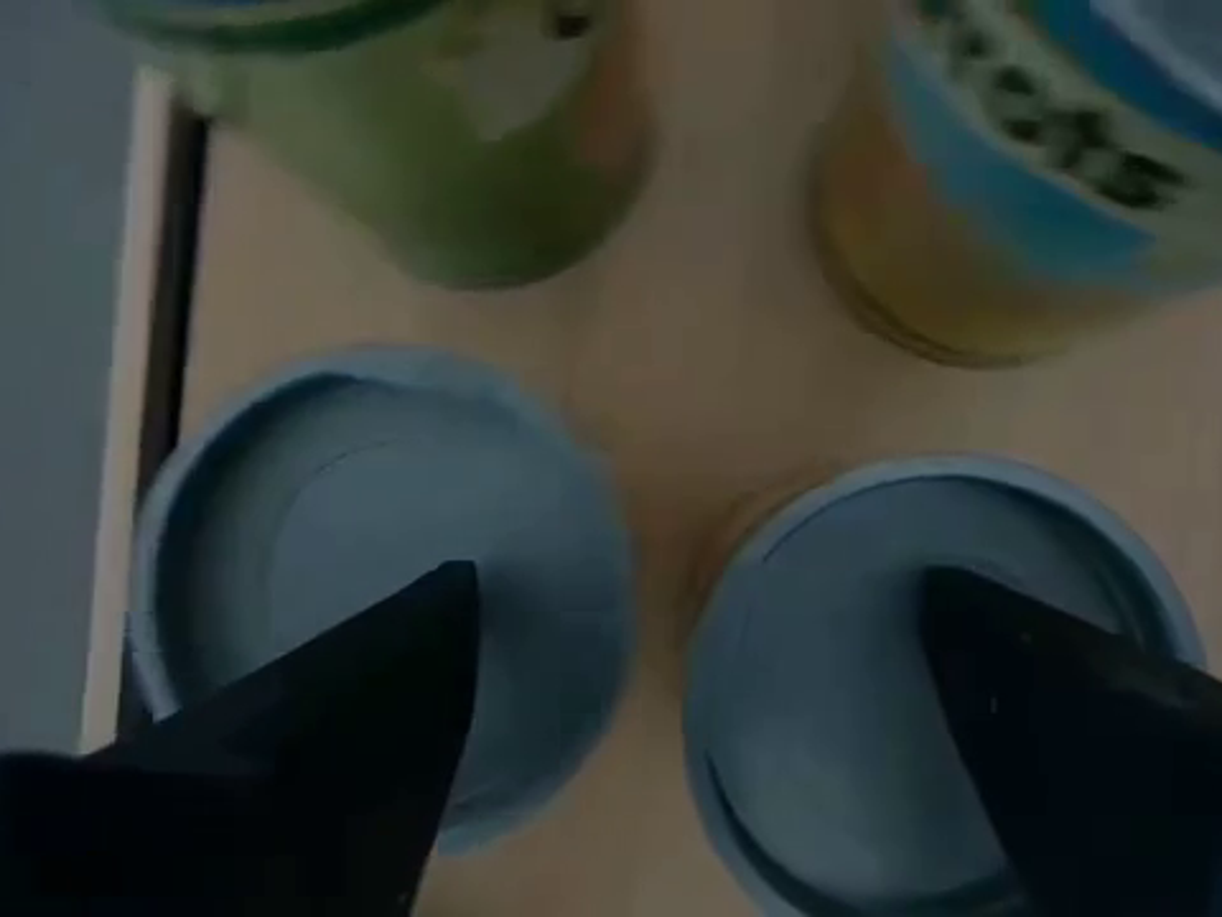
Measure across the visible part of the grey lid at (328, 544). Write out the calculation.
Real span ≈ 6.5 cm
Edge pixels: (166, 469), (619, 680)
Apparent span = √((619 - 166)² + (680 - 469)²) = 500 px
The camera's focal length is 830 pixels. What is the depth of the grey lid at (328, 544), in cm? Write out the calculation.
Depth = focal length · real span / apparent span = 830 · 6.5 / 500 = 10.8 cm
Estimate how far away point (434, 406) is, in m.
0.112
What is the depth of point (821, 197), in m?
0.151
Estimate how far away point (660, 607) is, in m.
0.157
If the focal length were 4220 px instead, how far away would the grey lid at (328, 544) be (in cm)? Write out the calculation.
Depth = focal length · real span / apparent span = 4220 · 6.5 / 500 = 54.9 cm
